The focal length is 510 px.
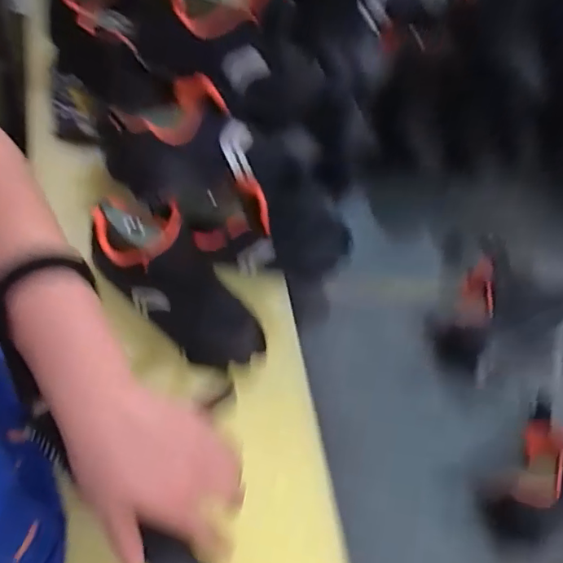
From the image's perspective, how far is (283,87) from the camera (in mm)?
528

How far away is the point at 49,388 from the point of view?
29.9 centimetres

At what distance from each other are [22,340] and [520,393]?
0.51 m

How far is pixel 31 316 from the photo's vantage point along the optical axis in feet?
0.99

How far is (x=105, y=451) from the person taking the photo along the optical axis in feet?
0.99

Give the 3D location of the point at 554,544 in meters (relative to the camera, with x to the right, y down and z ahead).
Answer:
(0.262, 0.260, 0.520)

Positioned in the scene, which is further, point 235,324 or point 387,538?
point 387,538

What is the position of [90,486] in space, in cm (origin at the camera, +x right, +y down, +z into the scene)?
(-12.4, 13.4, 30.1)

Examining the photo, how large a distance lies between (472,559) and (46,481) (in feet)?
1.50

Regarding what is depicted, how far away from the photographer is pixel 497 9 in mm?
701

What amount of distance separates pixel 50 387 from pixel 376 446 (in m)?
0.40

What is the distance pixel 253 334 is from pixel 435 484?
268mm

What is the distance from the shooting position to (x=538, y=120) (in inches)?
28.11

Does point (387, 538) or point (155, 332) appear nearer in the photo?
point (155, 332)

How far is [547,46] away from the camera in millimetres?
686

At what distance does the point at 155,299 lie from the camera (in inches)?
18.56

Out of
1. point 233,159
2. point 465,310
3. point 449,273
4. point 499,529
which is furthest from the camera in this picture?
point 449,273

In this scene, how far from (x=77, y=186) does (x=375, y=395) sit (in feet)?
1.32

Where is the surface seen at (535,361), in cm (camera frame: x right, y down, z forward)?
(26.6, 9.3, 60.5)

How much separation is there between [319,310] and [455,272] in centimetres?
19.1

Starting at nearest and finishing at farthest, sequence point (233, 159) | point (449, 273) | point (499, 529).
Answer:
point (233, 159)
point (499, 529)
point (449, 273)

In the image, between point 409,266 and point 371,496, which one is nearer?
point 371,496

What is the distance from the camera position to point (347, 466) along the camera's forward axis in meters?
0.59
